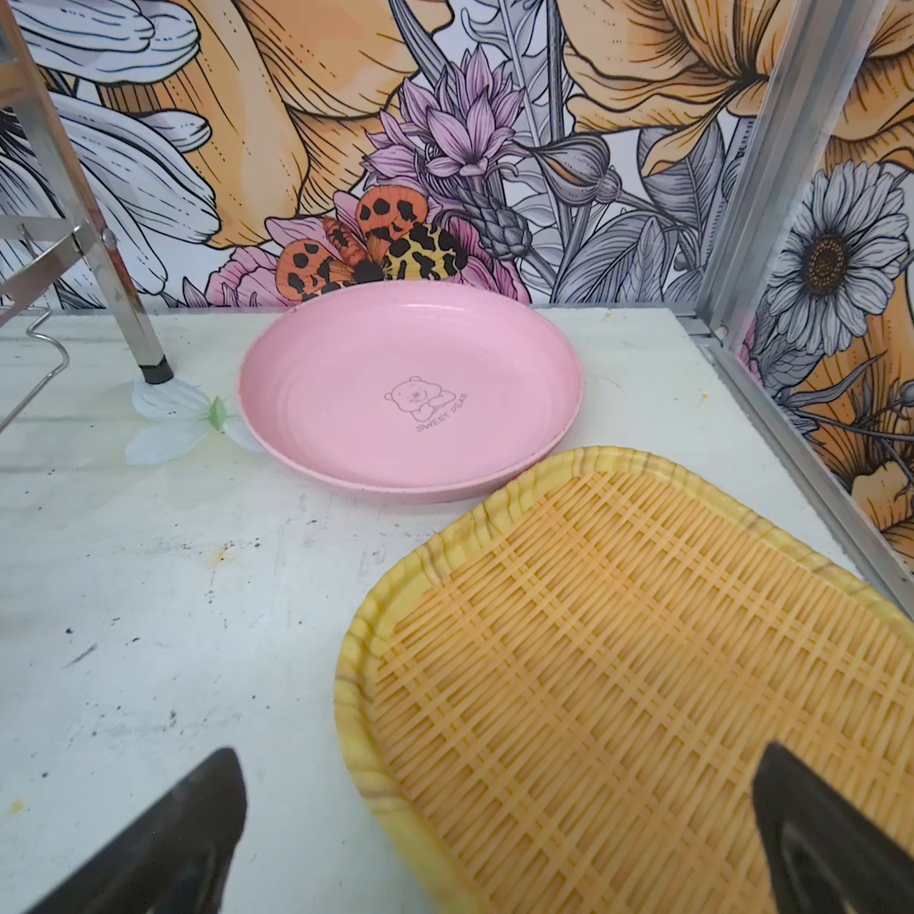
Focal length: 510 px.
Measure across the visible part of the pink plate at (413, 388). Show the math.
Physical span ≈ 19.3 cm
Edges: (239, 391), (583, 391)
Span in pixels = 583 - 239 = 344 px
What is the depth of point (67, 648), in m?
0.204
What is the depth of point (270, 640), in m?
0.212
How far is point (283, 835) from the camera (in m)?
0.167
